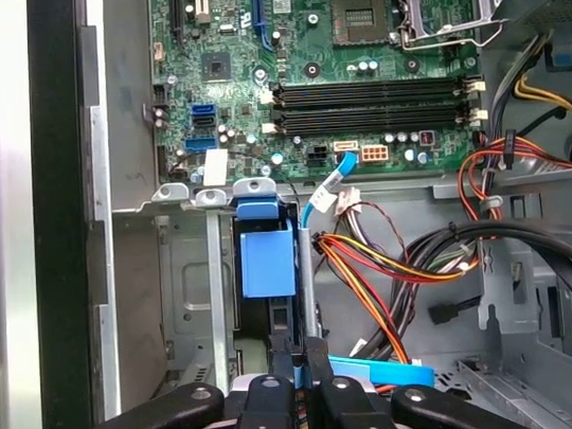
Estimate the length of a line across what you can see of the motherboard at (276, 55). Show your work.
Actual span: about 24.6 cm
Endpoints: (153, 59), (476, 51)
Apparent span = sqrt((476 - 153)^2 + (59 - 51)^2) = 323 px
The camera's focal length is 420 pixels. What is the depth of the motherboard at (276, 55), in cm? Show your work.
Depth = focal length * actual span / apparent span = 420 * 24.6 / 323 = 32.0 cm
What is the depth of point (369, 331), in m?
0.324
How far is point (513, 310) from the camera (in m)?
0.267
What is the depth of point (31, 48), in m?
0.159
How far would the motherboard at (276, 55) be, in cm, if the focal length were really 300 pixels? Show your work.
Depth = focal length * actual span / apparent span = 300 * 24.6 / 323 = 22.8 cm
